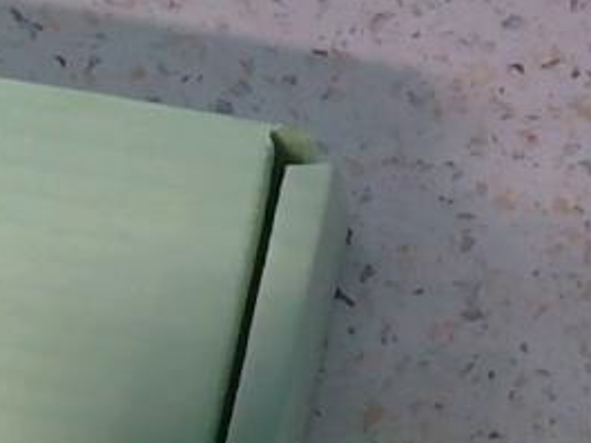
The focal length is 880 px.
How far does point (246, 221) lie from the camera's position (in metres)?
0.109

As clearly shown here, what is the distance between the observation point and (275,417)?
0.105m

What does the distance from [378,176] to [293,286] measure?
0.041m

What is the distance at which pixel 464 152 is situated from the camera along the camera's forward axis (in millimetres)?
143

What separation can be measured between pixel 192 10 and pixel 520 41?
0.056 meters

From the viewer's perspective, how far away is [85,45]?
15.7 cm

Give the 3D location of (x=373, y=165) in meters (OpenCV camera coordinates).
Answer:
(0.013, -0.009, 0.145)

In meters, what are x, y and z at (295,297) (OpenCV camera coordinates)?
(0.000, 0.009, 0.108)

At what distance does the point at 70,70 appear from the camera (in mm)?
157

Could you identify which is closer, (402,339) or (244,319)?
(244,319)

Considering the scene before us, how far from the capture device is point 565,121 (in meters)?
0.142

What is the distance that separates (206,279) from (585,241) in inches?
2.53

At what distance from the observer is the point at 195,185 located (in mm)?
111

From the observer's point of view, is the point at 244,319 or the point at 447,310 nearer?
the point at 244,319

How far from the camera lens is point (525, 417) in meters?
0.133

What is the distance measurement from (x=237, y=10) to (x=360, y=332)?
0.059 metres

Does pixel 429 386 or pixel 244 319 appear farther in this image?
pixel 429 386

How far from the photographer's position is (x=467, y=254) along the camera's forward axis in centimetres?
13.9

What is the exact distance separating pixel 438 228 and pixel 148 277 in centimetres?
5.2

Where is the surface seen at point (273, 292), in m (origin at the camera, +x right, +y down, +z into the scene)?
(-0.002, 0.009, 0.108)
